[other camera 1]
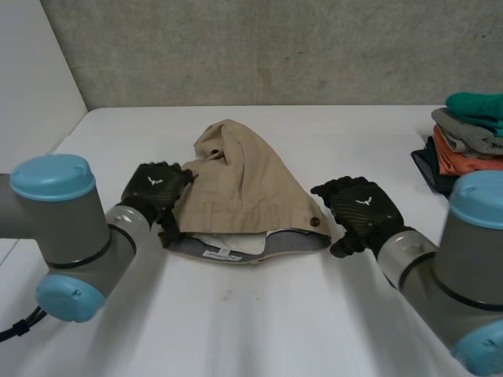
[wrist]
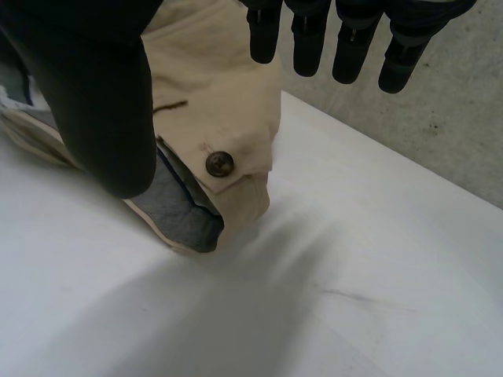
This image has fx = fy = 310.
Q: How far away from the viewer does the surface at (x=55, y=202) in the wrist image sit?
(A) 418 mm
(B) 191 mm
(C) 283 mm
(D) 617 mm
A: (B) 191 mm
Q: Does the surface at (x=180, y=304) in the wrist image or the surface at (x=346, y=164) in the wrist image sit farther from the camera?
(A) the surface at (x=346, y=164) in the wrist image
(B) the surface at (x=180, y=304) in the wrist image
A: (A) the surface at (x=346, y=164) in the wrist image
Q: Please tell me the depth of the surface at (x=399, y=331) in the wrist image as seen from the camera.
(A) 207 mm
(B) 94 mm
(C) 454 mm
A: (A) 207 mm
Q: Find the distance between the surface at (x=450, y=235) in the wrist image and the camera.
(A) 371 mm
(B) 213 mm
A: (A) 371 mm
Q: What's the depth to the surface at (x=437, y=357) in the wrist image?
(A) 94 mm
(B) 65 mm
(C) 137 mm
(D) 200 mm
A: (D) 200 mm
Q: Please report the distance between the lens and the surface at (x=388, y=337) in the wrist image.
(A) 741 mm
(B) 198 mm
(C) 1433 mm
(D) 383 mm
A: (B) 198 mm
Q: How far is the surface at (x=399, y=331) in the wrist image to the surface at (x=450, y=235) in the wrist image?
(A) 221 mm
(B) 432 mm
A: (A) 221 mm
